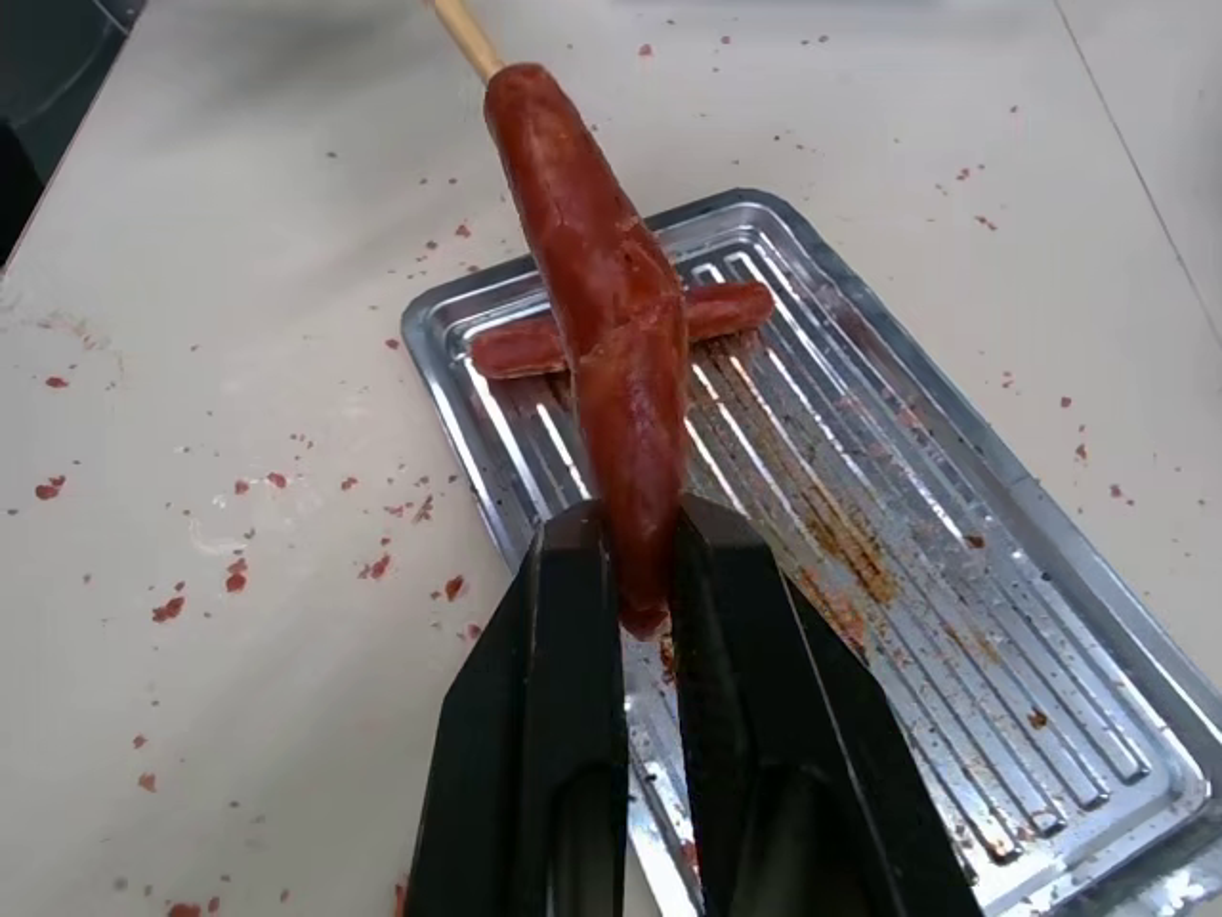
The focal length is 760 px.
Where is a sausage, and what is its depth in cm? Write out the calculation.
Location: (608, 276)
Edges: (565, 355), (685, 322)
Apparent span = sqrt((685 - 565)^2 + (355 - 322)^2) = 124 px
Actual span: about 1.7 cm
Distance = focal length * actual span / apparent span = 760 * 1.7 / 124 = 10.4 cm
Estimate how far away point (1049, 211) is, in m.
0.266
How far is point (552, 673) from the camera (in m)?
0.064
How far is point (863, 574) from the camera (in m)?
0.195
